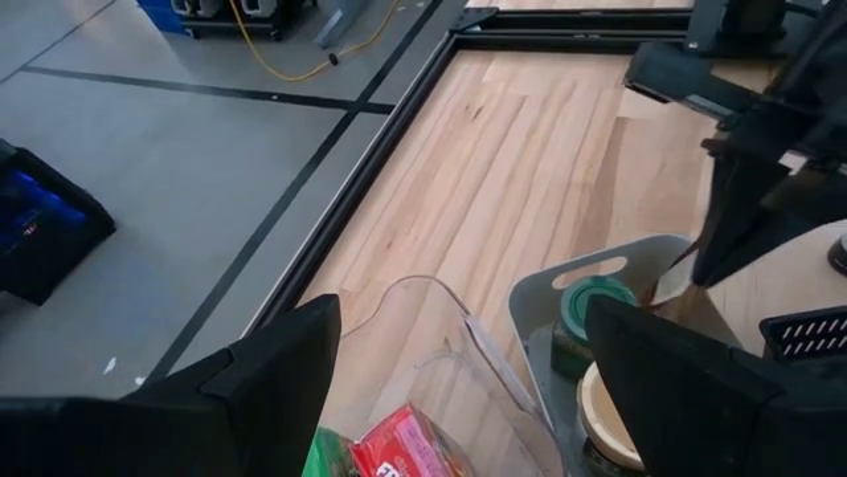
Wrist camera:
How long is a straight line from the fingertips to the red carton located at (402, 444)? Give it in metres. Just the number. 0.144
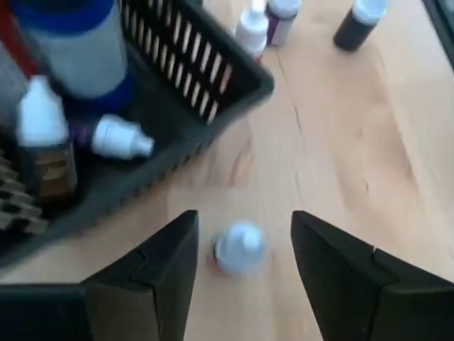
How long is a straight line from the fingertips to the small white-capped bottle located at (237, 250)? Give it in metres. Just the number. 0.021
